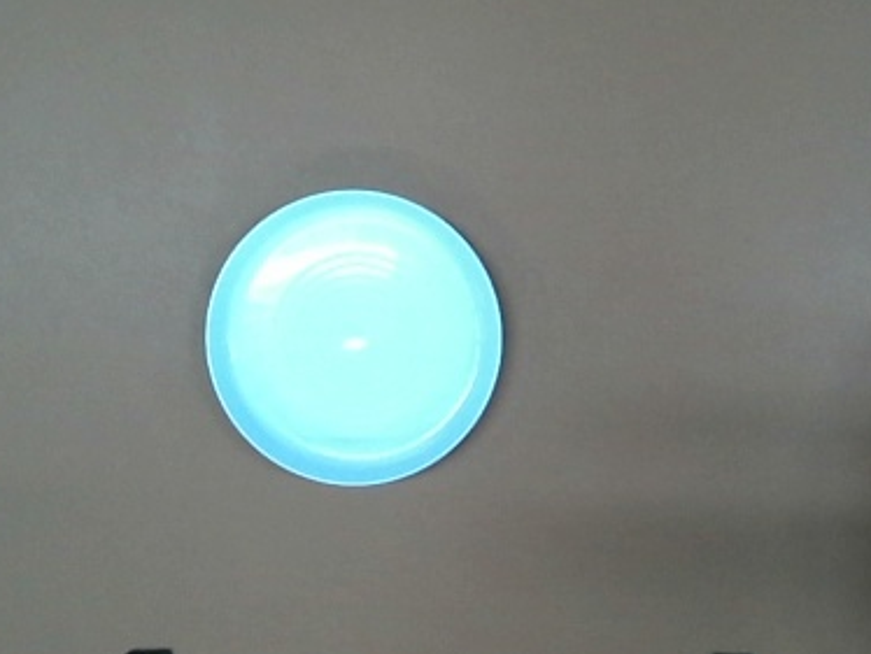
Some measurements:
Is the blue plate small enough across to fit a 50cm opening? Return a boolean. True
